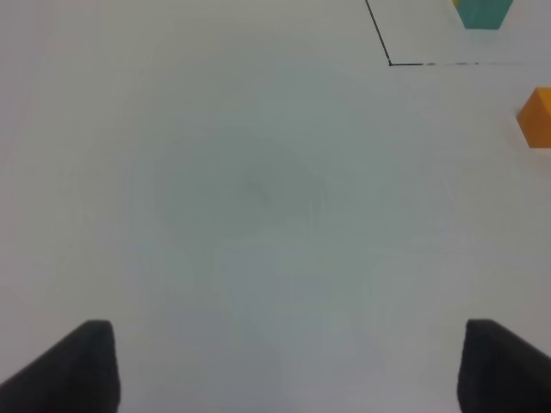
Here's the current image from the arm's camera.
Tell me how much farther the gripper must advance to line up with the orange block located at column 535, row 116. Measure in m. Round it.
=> 0.37m
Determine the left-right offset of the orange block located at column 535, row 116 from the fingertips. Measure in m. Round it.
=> 0.23m right
